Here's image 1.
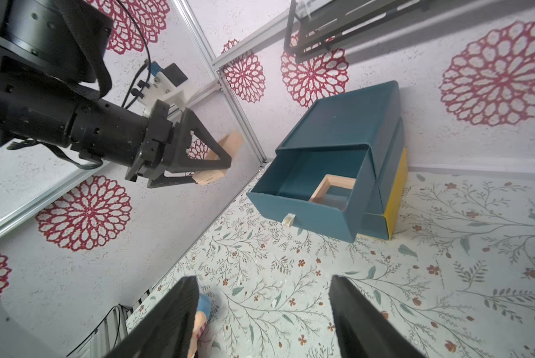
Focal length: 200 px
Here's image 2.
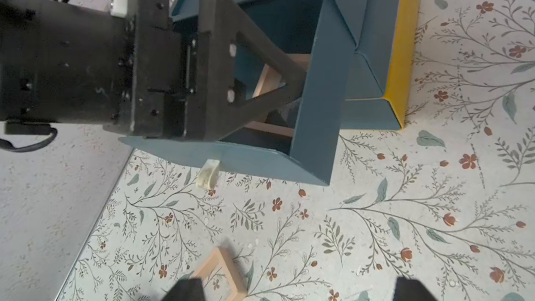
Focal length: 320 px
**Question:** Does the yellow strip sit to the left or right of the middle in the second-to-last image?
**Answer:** Right.

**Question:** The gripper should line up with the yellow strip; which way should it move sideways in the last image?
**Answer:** Right.

